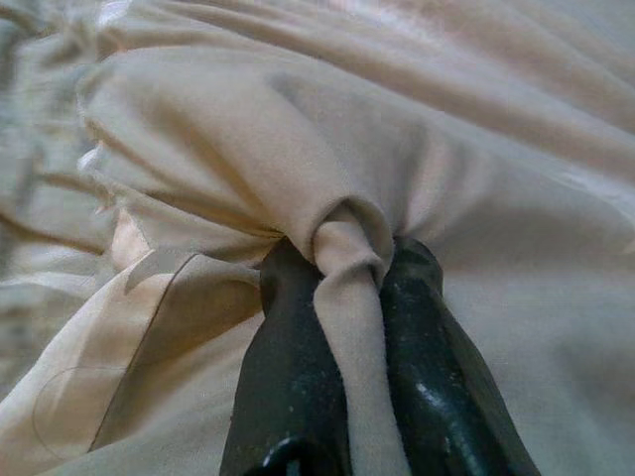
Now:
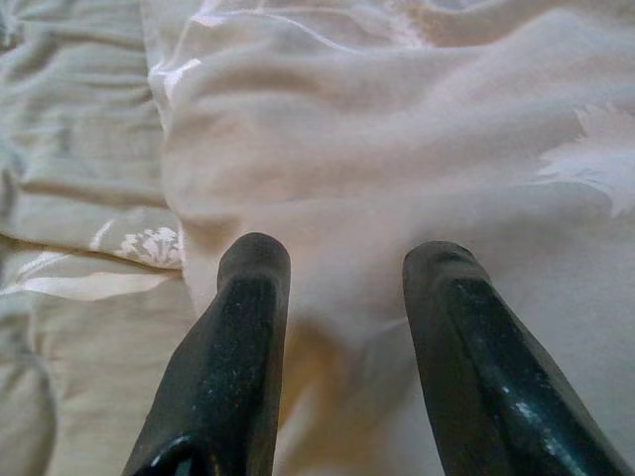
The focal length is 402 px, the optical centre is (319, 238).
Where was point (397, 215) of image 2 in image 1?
hidden
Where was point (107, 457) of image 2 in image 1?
out of view
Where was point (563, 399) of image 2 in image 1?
on the gripper
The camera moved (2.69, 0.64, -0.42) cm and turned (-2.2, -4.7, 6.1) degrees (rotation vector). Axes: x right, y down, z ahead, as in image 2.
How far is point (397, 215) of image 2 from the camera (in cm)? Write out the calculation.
Match in image 1: hidden, so can't triangulate
Depth ≈ 15.0 cm
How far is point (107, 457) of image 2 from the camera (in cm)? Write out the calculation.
Match in image 1: out of view, so can't triangulate
Depth ≈ 22.6 cm
